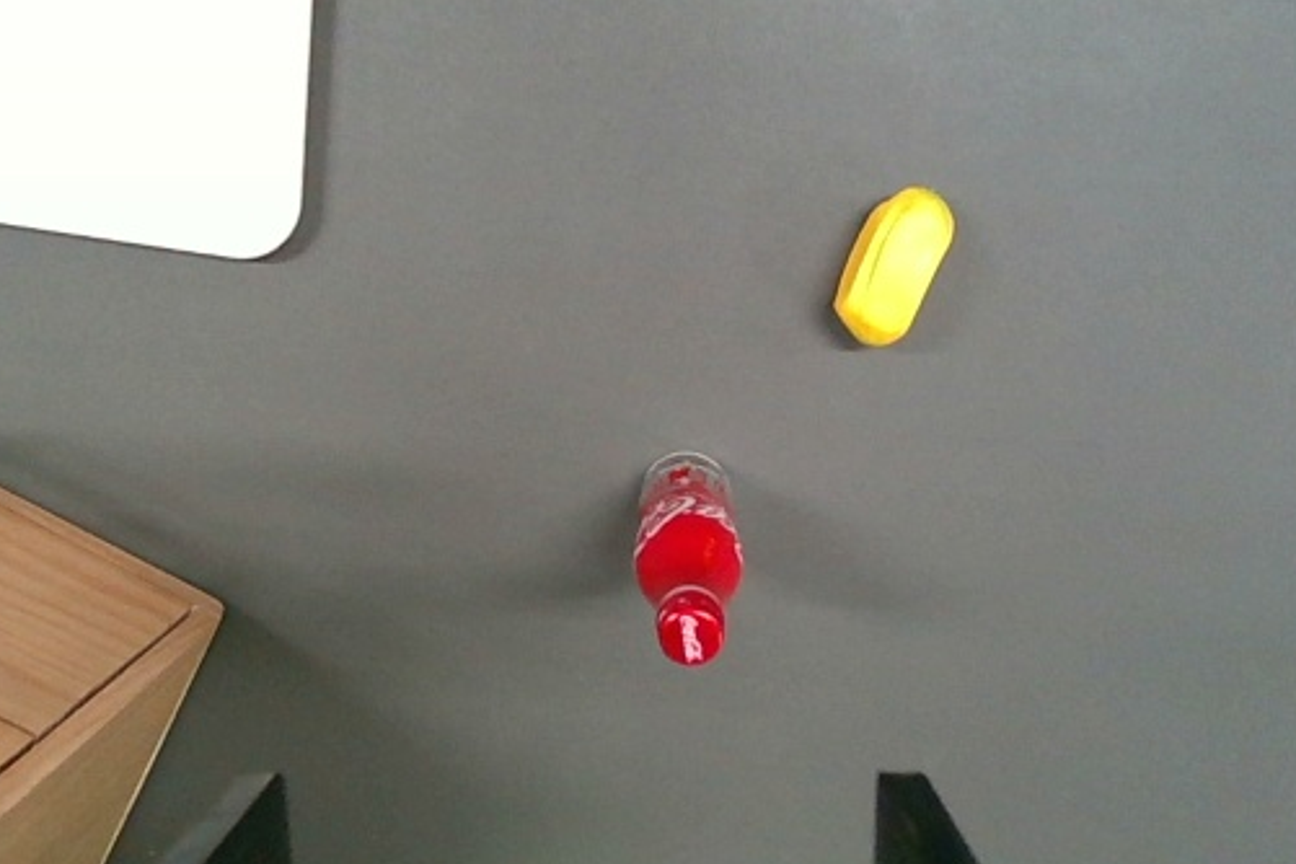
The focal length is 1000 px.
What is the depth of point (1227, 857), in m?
0.638
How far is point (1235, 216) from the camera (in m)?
0.532
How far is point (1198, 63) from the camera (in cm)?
51.2
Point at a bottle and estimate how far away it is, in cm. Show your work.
Pixel: (686, 554)
Endpoints: (635, 558), (741, 558)
Apparent size = 741 - 635 = 106 px
Actual size: about 4.8 cm
Distance = focal length * actual size / apparent size = 1000 * 4.8 / 106 = 45.3 cm
